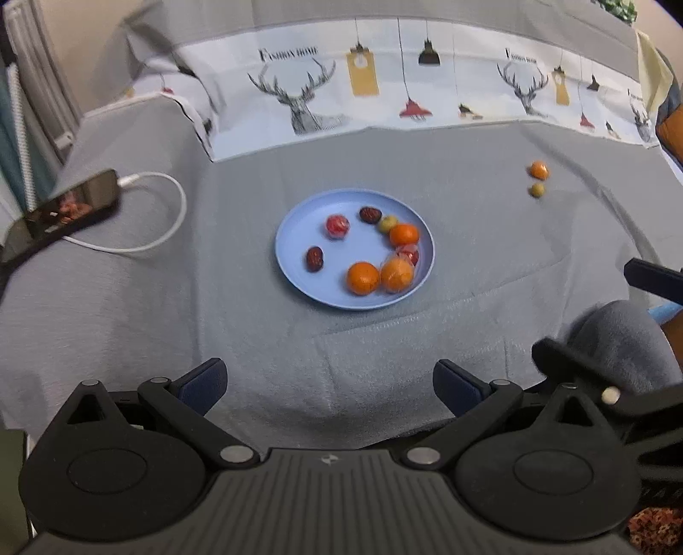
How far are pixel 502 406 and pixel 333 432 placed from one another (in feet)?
0.813

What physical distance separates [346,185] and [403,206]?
0.109 metres

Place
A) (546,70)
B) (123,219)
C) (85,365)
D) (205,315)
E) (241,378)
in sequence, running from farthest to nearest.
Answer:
(546,70)
(205,315)
(241,378)
(123,219)
(85,365)

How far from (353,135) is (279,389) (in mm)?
483

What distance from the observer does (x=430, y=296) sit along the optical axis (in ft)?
1.202

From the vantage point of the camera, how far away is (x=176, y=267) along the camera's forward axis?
1.082ft

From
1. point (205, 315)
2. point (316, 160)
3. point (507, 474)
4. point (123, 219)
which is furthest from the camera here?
point (316, 160)

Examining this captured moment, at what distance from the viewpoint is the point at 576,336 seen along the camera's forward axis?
31.8 centimetres

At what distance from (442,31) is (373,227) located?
558 mm

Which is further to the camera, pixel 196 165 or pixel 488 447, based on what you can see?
pixel 196 165

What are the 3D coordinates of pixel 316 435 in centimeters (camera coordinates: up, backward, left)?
(-14.9, -29.0, 1.6)

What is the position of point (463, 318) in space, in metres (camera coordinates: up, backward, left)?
(-0.039, -0.346, -0.152)

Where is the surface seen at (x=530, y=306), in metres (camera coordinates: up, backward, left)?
(-0.027, -0.345, -0.250)

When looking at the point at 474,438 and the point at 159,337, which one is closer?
the point at 474,438

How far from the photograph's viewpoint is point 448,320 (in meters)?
0.346

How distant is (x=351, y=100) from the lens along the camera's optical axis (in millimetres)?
610

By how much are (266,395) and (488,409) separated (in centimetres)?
27.2

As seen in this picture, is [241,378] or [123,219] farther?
[241,378]

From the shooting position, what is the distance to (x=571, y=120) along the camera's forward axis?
2.121 feet

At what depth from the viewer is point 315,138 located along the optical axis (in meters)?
0.570

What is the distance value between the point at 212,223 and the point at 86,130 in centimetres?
28.7

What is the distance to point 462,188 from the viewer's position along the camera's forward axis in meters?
0.478

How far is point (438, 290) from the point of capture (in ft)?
1.213
